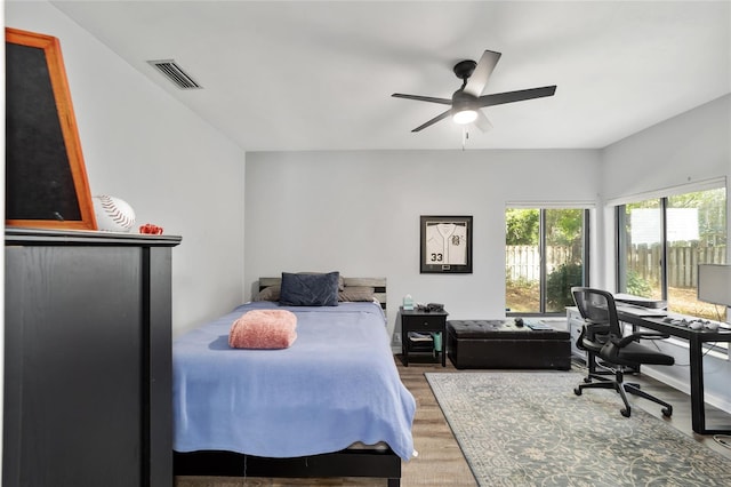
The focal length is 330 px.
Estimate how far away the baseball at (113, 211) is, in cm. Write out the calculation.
Opposite edges: (94, 214), (135, 214)
Actual span ≈ 14.7 cm
Span in pixels = 135 − 94 = 41 px
Depth = focal length × actual span ÷ span in pixels = 330 × 14.7 ÷ 41 = 118.3 cm
